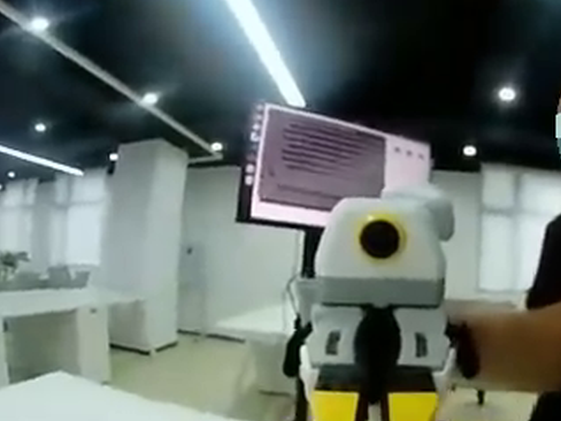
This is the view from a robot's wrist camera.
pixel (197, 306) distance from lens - 16.4 feet
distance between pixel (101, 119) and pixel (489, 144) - 16.1 feet
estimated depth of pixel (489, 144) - 13.5 feet
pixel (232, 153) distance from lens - 17.2 feet
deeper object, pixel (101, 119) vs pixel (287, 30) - Pixel (101, 119)
